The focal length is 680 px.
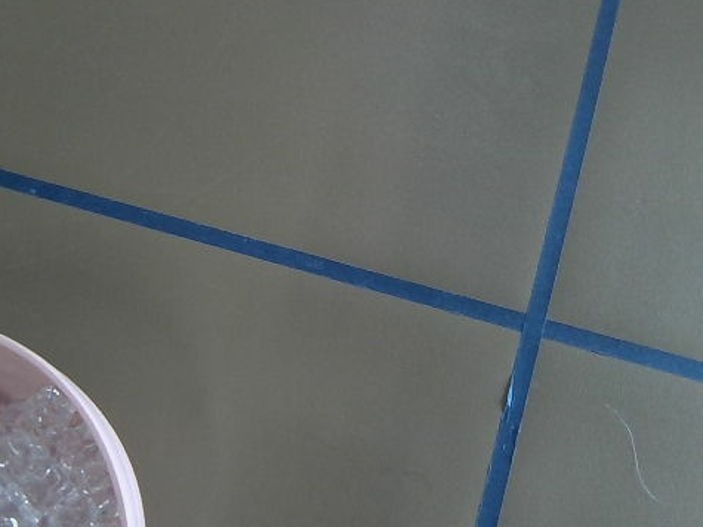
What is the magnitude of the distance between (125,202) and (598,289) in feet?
0.866

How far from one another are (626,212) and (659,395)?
0.319 feet

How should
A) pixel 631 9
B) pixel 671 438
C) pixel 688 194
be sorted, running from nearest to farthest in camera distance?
pixel 671 438 → pixel 688 194 → pixel 631 9

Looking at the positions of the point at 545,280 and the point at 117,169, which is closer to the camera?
the point at 545,280

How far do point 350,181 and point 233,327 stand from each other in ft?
0.339

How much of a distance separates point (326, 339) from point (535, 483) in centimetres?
12.7

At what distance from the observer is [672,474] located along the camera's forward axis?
341 millimetres

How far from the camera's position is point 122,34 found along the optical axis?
409 millimetres

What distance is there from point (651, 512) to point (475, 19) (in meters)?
0.282

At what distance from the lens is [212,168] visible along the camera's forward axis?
38.8cm

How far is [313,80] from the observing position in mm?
397

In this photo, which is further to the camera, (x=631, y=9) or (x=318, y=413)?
(x=631, y=9)

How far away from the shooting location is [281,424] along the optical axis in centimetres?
35.5

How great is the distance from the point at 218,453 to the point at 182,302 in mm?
82

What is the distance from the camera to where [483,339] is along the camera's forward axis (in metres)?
0.360

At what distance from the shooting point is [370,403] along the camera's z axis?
1.165 ft

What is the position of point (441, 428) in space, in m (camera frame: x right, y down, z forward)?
(0.046, 0.084, 0.351)

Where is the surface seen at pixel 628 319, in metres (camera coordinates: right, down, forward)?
(0.144, 0.029, 0.359)

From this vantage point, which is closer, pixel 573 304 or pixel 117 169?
pixel 573 304

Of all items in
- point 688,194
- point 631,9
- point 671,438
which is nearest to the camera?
point 671,438

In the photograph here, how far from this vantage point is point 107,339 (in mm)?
368

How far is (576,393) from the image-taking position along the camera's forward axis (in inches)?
13.85

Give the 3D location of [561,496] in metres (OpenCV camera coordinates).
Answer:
(0.104, 0.115, 0.341)
